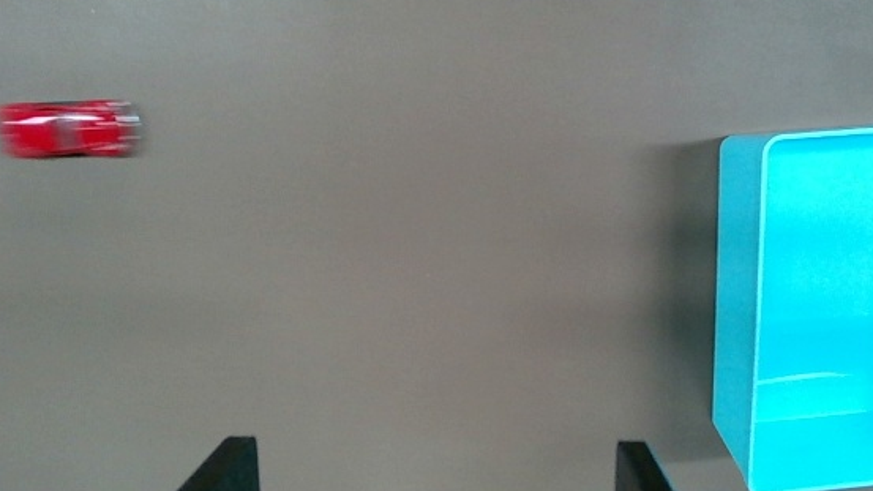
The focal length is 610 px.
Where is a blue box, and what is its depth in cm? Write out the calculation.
Position in the image: (850, 296)
Edges: (849, 130), (849, 487)
Size in the image = 487 - 130 = 357 px
Physical size ≈ 32.4 cm
Distance from the camera = focal length · physical size / size in the image = 610 · 32.4 / 357 = 55.4 cm
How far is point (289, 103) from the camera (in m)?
0.536
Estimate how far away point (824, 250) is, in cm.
59.4
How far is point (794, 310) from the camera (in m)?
0.607
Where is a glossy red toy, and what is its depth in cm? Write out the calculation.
Position in the image: (81, 127)
Edges: (68, 102), (69, 155)
Size in the image = √((69 - 68)² + (155 - 102)²) = 53 px
Physical size ≈ 4.6 cm
Distance from the camera = focal length · physical size / size in the image = 610 · 4.6 / 53 = 52.9 cm
